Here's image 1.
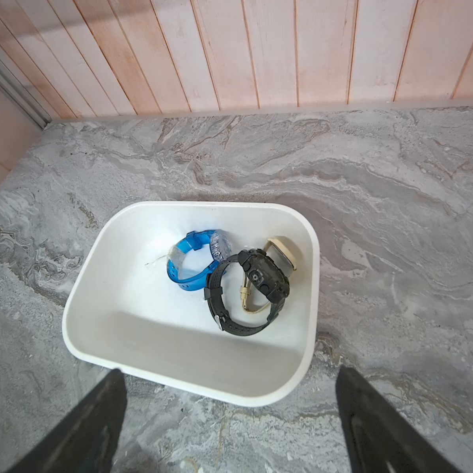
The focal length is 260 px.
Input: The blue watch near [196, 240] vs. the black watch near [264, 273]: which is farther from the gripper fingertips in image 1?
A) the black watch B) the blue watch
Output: B
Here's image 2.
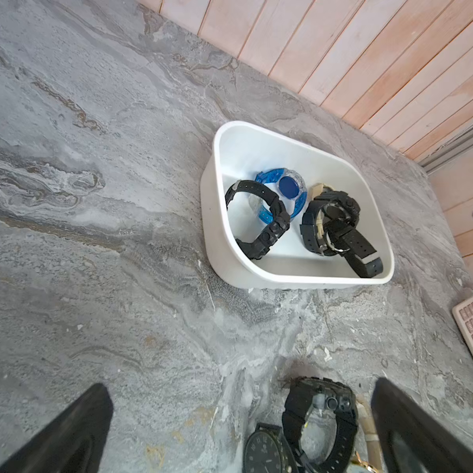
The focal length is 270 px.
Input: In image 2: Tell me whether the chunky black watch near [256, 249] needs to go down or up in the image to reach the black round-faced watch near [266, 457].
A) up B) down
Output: B
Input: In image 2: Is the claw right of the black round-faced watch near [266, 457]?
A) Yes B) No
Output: B
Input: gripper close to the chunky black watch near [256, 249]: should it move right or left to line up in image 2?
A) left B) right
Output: B
